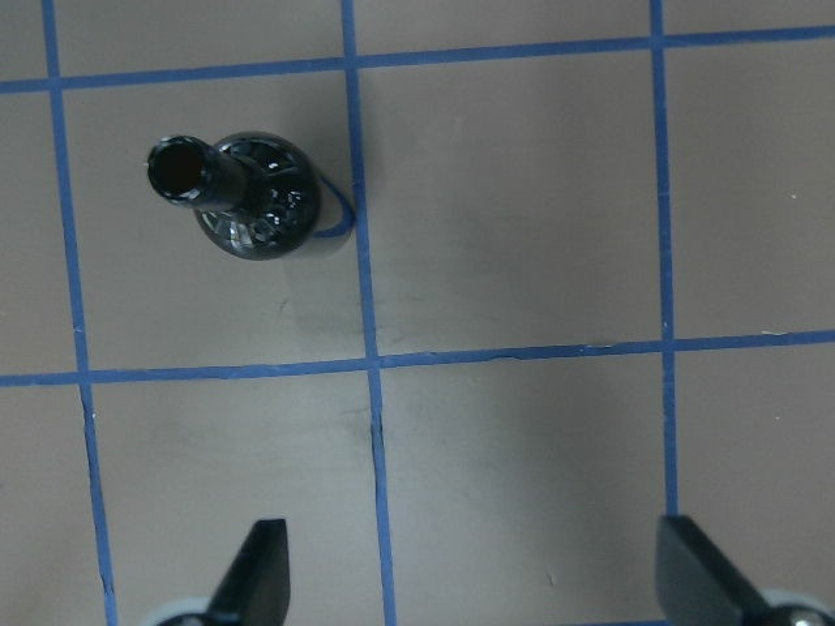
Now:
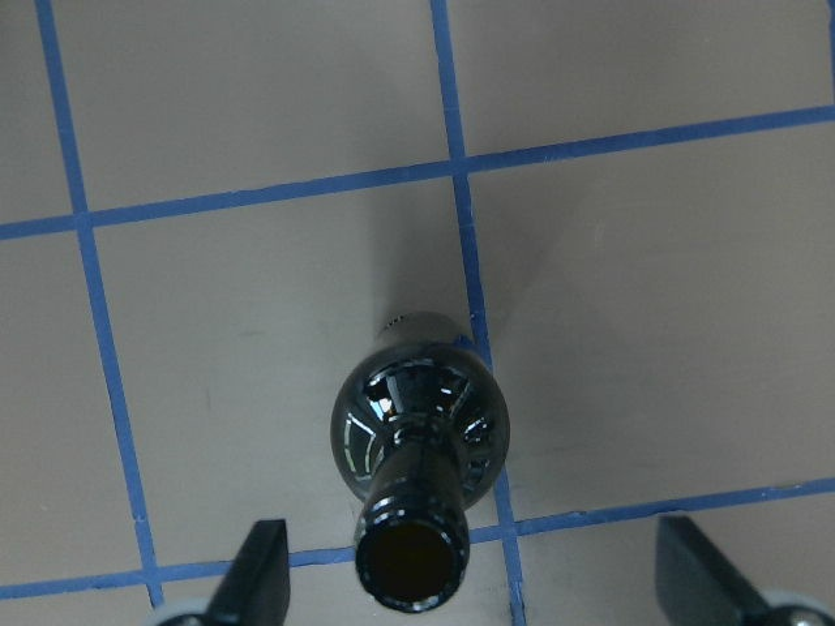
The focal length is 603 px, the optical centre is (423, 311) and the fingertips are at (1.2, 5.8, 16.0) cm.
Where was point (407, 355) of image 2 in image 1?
[253, 138]
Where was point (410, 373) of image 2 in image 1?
[253, 144]
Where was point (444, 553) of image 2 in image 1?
[198, 170]
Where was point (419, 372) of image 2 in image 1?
[261, 146]
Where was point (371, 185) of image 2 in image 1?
[280, 73]
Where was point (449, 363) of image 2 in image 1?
[289, 152]
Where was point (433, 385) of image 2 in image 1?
[268, 156]
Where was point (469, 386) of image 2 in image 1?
[294, 169]
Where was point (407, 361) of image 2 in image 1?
[255, 139]
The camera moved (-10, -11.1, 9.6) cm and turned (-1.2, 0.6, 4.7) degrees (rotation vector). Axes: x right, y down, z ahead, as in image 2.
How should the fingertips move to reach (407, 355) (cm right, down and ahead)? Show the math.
Same point in image 1: (253, 138)
Lens distortion: small
Without the rotation = (253, 138) rotated by (1.2, -0.6, -4.7) degrees = (231, 139)
Parallax in y = 139 - 355 = -216 px
Pixels from centre = 139 - 311 = -172 px
Depth = (focal length * move down - pixels from centre * move ahead) / parallax = (603 * (-11.1) - (-172) * 9.6) / (-216) = (-6693.3 - (-1651.2)) / (-216) = -5042.1 / (-216) = 23.3 cm
Right of the camera = (x - centre x) * depth / focal length = (407 - 423) * 23.3 / 603 = -0.6 cm
Down from the camera = (y - centre y) * depth / focal length = (355 - 311) * 23.3 / 603 = 1.7 cm
Offset = (right, down, depth) - fingertips = (-0.6, 1.7, 23.3) - (1.2, 5.8, 16.0) = (-1.8, -4.1, 7.3) cm
Is that point where the fingertips would close? no
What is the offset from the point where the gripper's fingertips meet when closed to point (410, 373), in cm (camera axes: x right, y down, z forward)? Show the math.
Same point in image 1: (253, 144)
Lens distortion: small
Without the rotation = (253, 144) rotated by (1.2, -0.6, -4.7) degrees = (231, 145)
Parallax in y = 145 - 373 = -228 px
Pixels from centre = 145 - 311 = -166 px
Depth = (focal length * move down - pixels from centre * move ahead) / parallax = (603 * (-11.1) - (-166) * 9.6) / (-228) = (-6693.3 - (-1593.6)) / (-228) = -5099.7 / (-228) = 22.4 cm
Right of the camera = (x - centre x) * depth / focal length = (410 - 423) * 22.4 / 603 = -0.5 cm
Down from the camera = (y - centre y) * depth / focal length = (373 - 311) * 22.4 / 603 = 2.3 cm
Offset = (right, down, depth) - fingertips = (-0.5, 2.3, 22.4) - (1.2, 5.8, 16.0) = (-1.7, -3.5, 6.4) cm
Is that point where the fingertips would close? no
